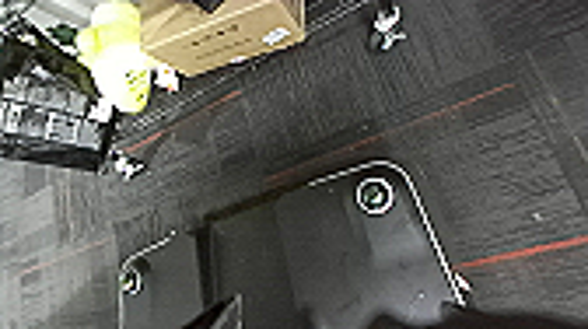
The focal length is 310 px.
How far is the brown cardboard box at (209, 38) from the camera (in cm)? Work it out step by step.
Real size ≈ 32.8 cm
Edges: (141, 38), (302, 38)
Size in the image = 302 − 141 = 161 px
Distance = focal length × real size ÷ size in the image = 310 × 32.8 ÷ 161 = 63.2 cm
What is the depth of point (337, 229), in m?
0.47
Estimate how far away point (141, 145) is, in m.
1.08
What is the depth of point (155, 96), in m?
0.81
